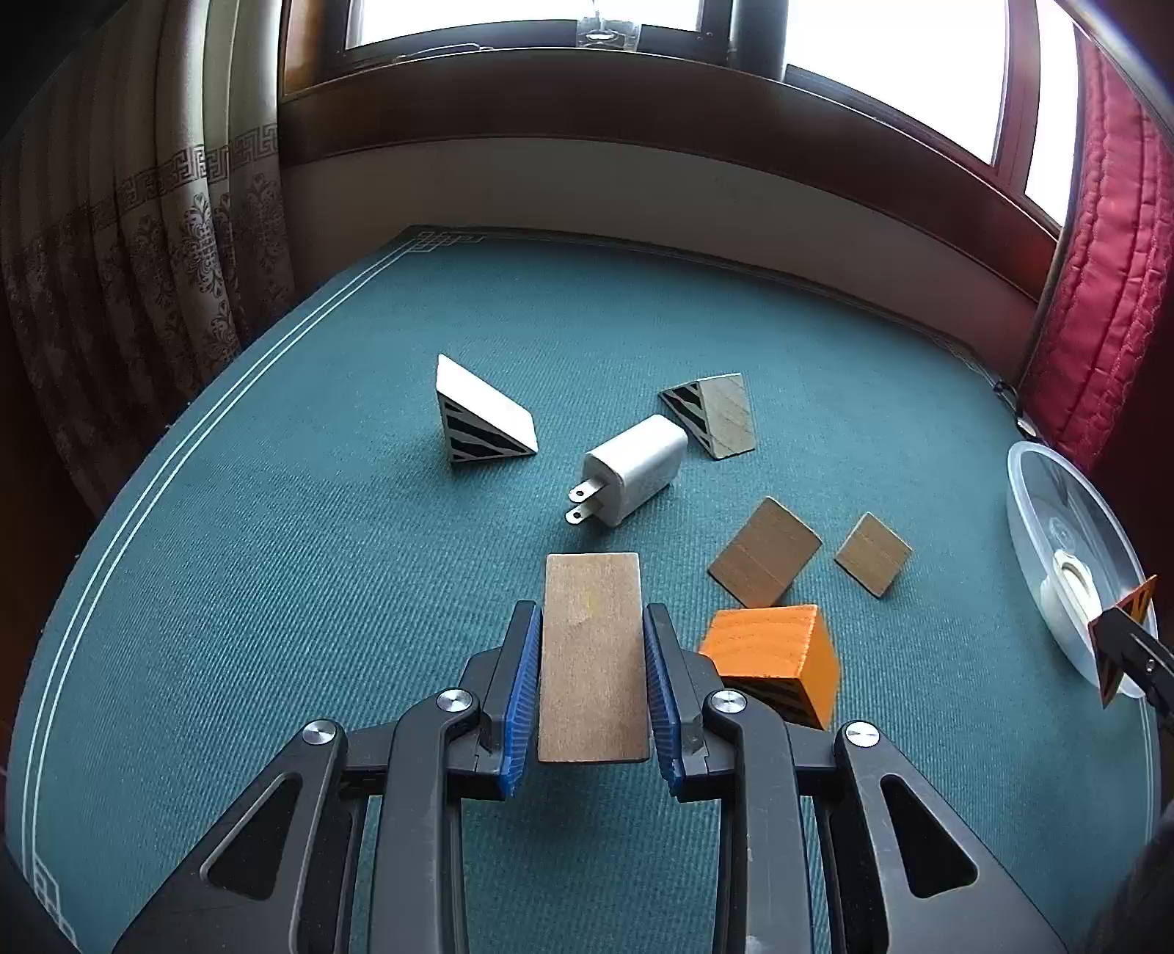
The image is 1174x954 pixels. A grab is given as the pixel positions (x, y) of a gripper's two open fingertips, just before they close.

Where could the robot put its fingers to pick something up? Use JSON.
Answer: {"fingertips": [[406, 474], [504, 372]]}

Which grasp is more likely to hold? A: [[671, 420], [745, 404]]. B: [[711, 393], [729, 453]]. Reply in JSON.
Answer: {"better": "A", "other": "slips"}

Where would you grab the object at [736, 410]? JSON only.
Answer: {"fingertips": [[681, 429], [754, 414]]}

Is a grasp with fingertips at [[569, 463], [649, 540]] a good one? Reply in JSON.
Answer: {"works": true}

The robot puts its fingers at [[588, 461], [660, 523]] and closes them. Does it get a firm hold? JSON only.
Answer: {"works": true}

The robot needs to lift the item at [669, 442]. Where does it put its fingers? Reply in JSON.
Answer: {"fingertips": [[577, 454], [671, 533]]}

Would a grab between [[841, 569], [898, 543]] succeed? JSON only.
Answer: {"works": false, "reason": "slips"}

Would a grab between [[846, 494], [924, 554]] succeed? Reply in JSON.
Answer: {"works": false, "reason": "misses"}

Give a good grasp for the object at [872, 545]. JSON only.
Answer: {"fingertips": [[820, 503], [920, 611]]}

